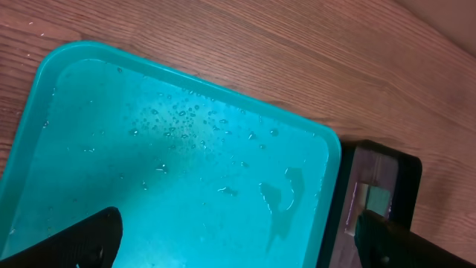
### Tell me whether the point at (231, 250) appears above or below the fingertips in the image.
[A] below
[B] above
[A] below

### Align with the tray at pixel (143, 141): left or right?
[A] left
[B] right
[A] left

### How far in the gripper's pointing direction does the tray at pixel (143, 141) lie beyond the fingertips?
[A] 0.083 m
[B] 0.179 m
[B] 0.179 m

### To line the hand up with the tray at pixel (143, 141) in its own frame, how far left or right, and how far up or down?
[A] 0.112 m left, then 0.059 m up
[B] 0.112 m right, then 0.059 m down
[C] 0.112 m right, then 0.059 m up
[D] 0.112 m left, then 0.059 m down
[D] 0.112 m left, then 0.059 m down

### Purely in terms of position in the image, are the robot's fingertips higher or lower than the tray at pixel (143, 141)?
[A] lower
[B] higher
[A] lower

